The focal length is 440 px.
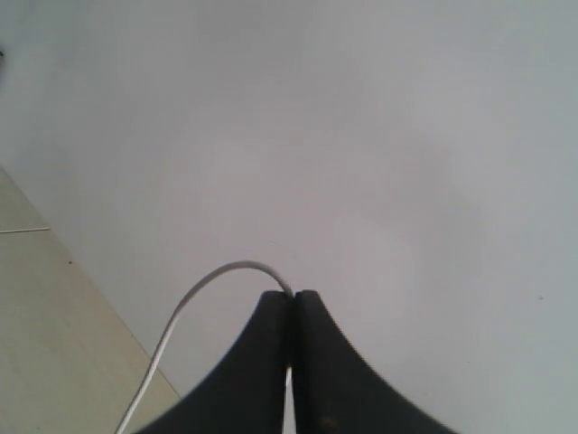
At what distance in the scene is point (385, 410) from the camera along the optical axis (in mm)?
66

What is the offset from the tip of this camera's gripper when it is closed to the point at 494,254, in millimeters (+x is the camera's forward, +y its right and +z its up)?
(390, 236, -31)

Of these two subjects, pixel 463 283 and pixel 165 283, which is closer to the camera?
pixel 463 283

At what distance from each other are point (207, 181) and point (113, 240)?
0.958ft

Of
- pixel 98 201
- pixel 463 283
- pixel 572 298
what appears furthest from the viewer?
pixel 98 201

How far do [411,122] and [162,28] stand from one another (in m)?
0.502

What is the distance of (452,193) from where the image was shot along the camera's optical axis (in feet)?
1.746

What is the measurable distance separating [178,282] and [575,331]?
0.603 m

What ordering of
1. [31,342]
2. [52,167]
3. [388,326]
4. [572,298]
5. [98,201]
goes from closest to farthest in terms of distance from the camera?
[572,298] < [388,326] < [31,342] < [98,201] < [52,167]

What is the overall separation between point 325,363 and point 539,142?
486 millimetres

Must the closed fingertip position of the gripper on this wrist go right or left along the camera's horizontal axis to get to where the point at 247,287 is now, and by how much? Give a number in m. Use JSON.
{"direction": "left", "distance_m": 0.065}

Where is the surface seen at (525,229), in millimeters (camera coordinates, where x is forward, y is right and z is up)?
(492, 260, -33)

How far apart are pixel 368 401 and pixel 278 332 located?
0.093 feet

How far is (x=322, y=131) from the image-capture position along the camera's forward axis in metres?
0.626

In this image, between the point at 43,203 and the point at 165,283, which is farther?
the point at 43,203

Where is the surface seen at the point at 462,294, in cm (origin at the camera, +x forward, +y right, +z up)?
(53.1, 20.8, -11.3)

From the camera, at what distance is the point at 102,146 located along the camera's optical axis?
0.920 meters

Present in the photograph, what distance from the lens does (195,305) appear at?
2.573 ft

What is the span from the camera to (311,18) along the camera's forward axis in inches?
24.87

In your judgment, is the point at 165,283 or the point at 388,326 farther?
the point at 165,283

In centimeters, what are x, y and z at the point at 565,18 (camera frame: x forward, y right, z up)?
(46.0, 28.5, 18.5)

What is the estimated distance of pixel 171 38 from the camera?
2.610 ft

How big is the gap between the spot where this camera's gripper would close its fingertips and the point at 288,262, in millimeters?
553

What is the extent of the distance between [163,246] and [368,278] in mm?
410

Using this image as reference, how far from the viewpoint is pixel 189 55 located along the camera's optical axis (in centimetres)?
77.1

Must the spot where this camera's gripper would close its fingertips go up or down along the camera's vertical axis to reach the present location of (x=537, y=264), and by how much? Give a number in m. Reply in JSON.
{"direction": "down", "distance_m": 0.039}

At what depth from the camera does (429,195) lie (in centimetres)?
54.7
